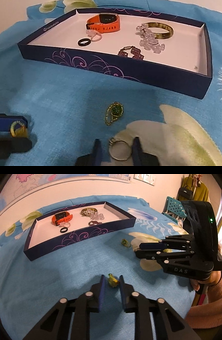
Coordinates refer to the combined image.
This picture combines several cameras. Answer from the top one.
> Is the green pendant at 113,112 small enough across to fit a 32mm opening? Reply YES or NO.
YES
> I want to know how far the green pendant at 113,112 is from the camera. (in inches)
~5.8in
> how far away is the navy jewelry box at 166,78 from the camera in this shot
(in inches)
~6.1in
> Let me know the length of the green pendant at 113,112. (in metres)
~0.023m
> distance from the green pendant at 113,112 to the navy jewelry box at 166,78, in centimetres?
~6.5cm
